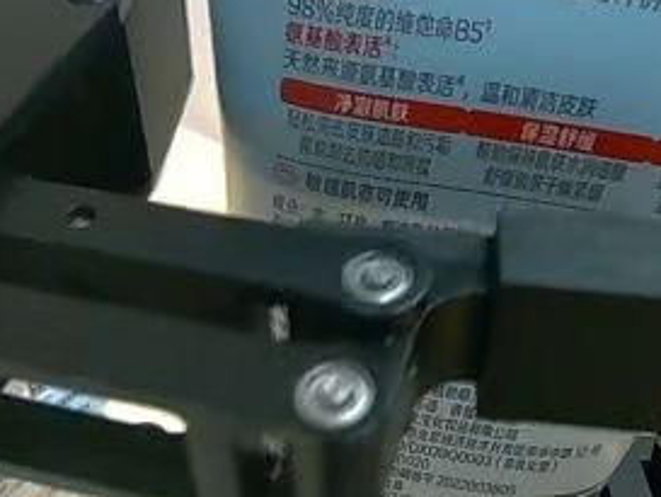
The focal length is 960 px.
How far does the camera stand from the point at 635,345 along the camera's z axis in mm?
76

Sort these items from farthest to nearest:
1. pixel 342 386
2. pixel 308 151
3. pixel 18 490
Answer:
1. pixel 18 490
2. pixel 308 151
3. pixel 342 386

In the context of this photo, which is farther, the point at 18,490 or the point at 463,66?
the point at 18,490

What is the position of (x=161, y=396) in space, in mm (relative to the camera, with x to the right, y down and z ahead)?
(-12, 11, 71)

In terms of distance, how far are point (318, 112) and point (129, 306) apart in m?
0.027

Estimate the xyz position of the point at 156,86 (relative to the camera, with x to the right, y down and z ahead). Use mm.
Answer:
(-18, -17, 100)

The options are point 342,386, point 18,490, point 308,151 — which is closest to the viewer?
point 342,386

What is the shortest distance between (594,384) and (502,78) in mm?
28

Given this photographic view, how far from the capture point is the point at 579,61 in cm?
8.2

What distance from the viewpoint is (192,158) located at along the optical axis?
1.679 feet

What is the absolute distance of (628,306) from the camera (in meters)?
0.073

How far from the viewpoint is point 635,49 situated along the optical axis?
0.080 m

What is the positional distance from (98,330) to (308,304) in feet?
0.054

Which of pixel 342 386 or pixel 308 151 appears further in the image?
pixel 308 151

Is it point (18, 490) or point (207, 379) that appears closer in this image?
point (207, 379)

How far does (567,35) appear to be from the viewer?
8.0cm

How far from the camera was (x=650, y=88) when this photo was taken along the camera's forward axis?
0.082 metres

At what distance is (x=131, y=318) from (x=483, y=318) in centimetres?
2.8

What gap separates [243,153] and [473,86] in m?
0.027

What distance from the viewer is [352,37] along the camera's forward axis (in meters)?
0.084

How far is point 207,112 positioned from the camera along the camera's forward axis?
51.7cm

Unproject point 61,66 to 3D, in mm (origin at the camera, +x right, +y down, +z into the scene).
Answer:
(-25, -17, 89)
